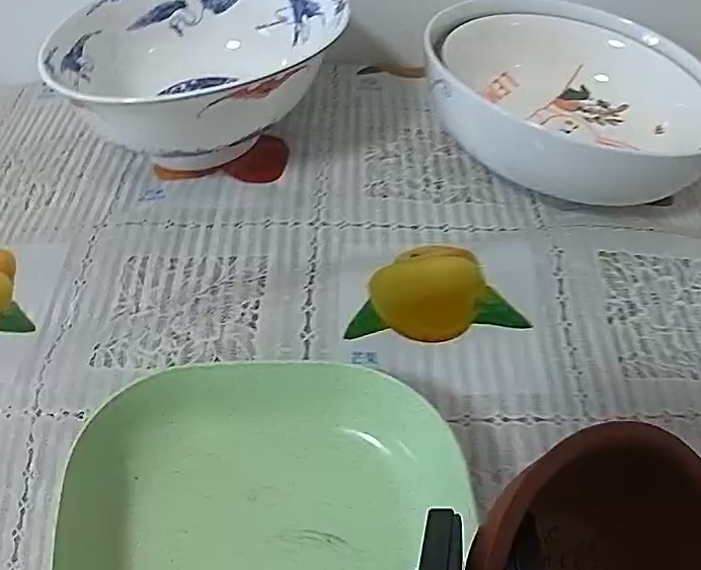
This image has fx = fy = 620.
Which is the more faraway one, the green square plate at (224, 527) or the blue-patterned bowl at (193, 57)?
My answer is the blue-patterned bowl.

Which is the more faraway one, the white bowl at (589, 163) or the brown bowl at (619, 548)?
My answer is the white bowl.

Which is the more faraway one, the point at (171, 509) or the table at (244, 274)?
My answer is the table at (244, 274).

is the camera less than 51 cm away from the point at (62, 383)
yes

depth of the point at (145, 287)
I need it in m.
0.300 m or so.

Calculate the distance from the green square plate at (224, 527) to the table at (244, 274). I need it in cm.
Close to 13.2 cm.

